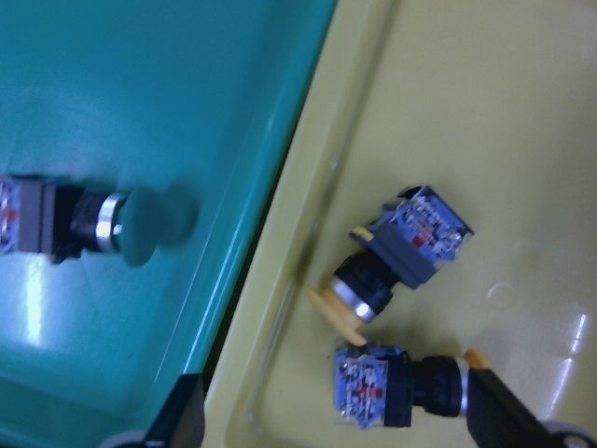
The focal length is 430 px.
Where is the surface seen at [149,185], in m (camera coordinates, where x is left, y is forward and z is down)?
(0.076, 0.218, -0.019)

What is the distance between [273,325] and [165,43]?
149mm

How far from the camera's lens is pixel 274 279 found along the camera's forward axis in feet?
0.64

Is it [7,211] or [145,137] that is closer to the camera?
[7,211]

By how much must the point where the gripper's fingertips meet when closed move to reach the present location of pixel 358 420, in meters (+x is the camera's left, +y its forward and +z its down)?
(-0.016, 0.043, 0.034)

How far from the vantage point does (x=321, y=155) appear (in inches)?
7.54

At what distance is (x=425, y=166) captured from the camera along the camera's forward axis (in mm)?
222

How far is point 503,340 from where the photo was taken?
0.770 feet

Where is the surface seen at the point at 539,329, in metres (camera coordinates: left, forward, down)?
(-0.130, 0.235, 0.057)

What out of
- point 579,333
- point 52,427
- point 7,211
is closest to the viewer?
point 7,211

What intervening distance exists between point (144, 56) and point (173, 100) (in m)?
0.03

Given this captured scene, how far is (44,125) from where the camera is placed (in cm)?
21.2

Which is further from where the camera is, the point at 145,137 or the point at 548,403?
the point at 548,403

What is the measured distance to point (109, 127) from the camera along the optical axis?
0.21 metres

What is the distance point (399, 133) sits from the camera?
220mm

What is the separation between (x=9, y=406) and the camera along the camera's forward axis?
8.43 inches

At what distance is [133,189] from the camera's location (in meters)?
0.22

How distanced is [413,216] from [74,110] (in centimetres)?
17.1

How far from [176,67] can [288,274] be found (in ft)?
0.38

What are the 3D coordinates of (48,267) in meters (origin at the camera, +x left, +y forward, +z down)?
(0.128, 0.220, 0.022)

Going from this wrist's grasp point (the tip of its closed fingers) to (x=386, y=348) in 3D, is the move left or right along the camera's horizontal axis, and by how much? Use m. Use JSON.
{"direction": "right", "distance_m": 0.031}

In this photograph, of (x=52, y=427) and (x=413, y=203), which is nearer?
(x=413, y=203)

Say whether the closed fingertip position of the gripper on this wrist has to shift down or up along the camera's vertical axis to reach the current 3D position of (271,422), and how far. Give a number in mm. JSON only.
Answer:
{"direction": "down", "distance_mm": 49}

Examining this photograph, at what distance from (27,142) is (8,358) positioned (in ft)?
0.37

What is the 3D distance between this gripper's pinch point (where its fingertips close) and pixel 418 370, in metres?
0.07

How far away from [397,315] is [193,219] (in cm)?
11.8

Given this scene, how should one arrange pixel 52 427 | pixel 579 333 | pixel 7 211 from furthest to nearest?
1. pixel 579 333
2. pixel 52 427
3. pixel 7 211
